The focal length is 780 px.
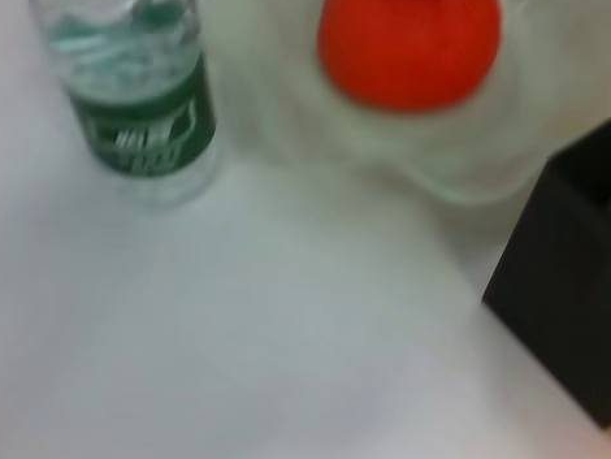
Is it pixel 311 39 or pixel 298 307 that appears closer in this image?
pixel 298 307

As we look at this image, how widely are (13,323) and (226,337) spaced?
0.09 m

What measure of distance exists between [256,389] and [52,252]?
11.3 centimetres

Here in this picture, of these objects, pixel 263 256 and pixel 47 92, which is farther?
pixel 47 92

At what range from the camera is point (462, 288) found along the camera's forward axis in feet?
1.13

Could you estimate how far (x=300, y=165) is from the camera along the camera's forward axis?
376 millimetres

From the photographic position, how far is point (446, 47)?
0.36 metres

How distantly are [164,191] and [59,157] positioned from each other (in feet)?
0.21

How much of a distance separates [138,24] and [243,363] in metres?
0.14

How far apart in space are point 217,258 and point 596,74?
0.20 metres

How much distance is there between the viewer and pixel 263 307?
1.117 ft

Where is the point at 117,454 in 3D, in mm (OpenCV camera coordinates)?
(-74, 88, 309)

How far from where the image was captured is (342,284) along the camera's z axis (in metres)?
0.35

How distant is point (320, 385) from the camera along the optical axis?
32.3 centimetres

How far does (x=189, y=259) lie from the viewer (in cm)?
35.2

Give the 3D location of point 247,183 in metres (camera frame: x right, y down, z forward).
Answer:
(-0.027, -0.022, 0.372)

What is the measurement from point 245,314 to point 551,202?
0.14 meters

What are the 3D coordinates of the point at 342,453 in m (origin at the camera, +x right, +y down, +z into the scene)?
(0.014, 0.088, 0.310)

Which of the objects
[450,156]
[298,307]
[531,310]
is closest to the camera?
[531,310]

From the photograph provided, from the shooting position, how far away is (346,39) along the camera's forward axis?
0.37 meters

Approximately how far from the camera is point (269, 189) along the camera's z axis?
0.37m

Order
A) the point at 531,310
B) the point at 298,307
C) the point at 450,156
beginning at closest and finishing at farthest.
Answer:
the point at 531,310 < the point at 298,307 < the point at 450,156

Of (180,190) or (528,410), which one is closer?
(528,410)
